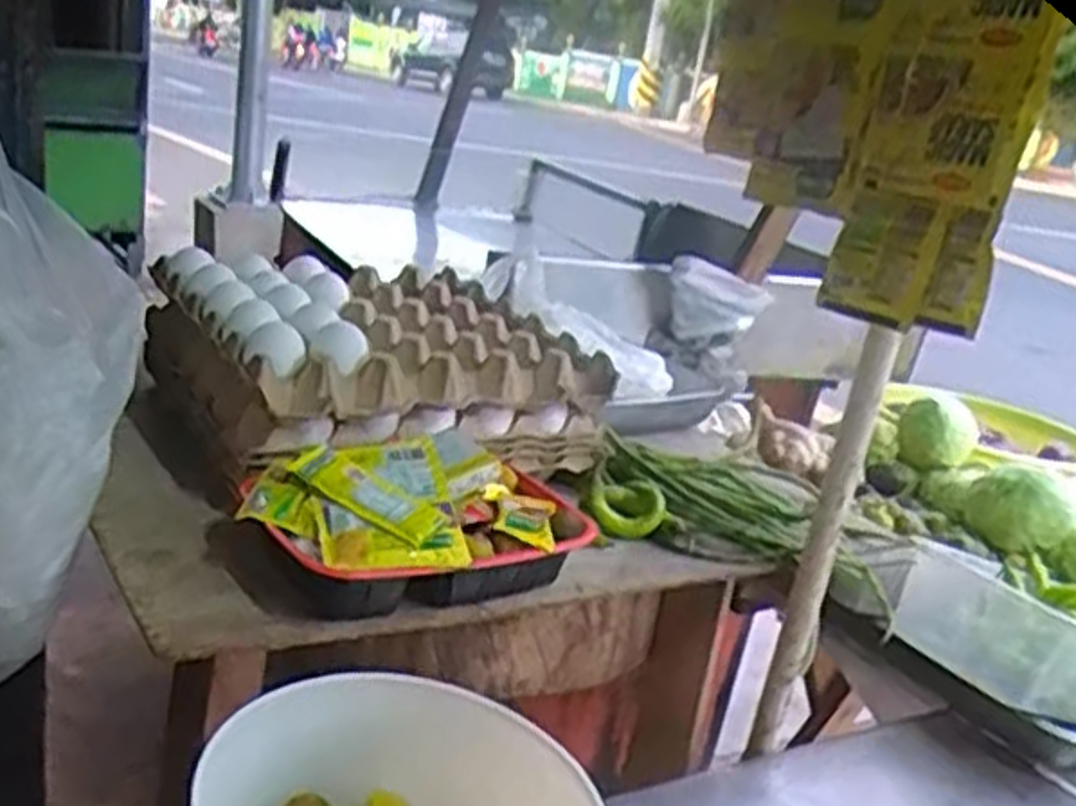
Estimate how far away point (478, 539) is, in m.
0.66
